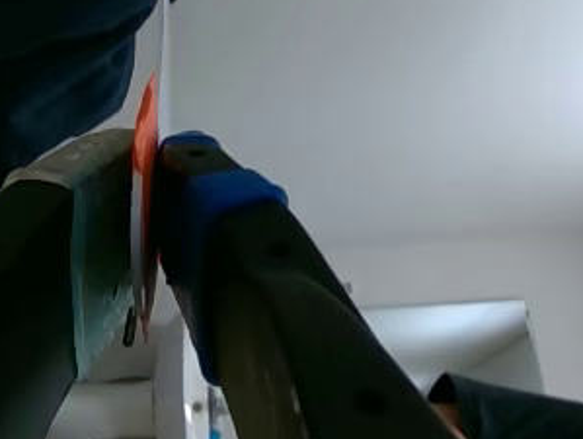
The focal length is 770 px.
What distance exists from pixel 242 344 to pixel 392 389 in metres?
0.03

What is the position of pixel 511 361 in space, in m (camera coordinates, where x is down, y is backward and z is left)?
(0.454, -2.587, -0.706)

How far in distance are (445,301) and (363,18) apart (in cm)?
130.5

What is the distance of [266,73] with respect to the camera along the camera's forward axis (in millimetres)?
1562

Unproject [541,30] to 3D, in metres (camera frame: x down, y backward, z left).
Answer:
(-0.363, -1.470, -0.476)

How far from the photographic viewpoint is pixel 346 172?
6.632ft

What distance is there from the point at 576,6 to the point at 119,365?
66.14 inches

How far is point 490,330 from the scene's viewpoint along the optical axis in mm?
2575

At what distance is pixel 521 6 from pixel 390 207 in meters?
0.93

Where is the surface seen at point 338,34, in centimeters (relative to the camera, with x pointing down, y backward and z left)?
(-35.5, -144.9, -8.9)

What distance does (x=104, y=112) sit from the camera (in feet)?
2.19

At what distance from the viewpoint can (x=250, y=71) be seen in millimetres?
1550

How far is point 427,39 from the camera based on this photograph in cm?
148.0

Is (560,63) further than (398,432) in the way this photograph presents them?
Yes

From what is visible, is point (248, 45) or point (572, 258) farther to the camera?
point (572, 258)

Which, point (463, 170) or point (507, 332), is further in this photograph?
point (507, 332)

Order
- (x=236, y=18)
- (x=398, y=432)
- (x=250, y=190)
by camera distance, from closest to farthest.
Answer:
(x=398, y=432)
(x=250, y=190)
(x=236, y=18)

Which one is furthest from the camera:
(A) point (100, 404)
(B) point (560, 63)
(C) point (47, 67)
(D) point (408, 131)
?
(A) point (100, 404)

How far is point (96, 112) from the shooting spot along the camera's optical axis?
0.65 m

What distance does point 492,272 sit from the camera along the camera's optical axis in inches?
99.13

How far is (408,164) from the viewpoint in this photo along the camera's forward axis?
6.523ft

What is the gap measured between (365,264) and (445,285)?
0.849 feet

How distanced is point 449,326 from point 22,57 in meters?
2.18
